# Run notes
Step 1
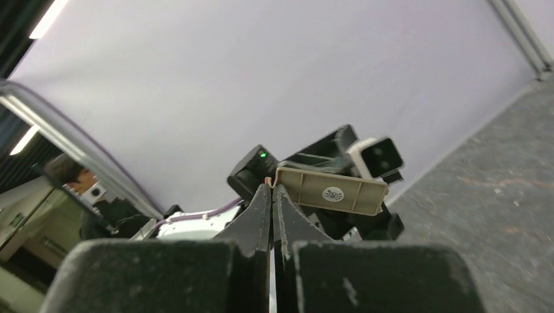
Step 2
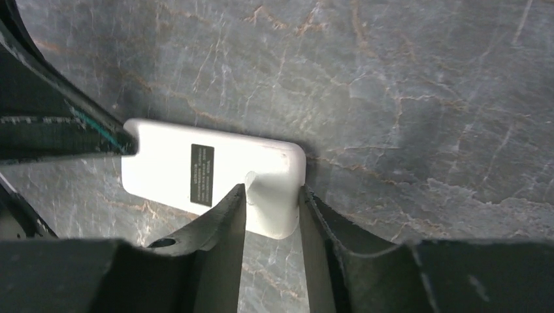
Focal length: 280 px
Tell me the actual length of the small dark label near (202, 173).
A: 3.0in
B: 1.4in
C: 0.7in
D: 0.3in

B: 1.4in

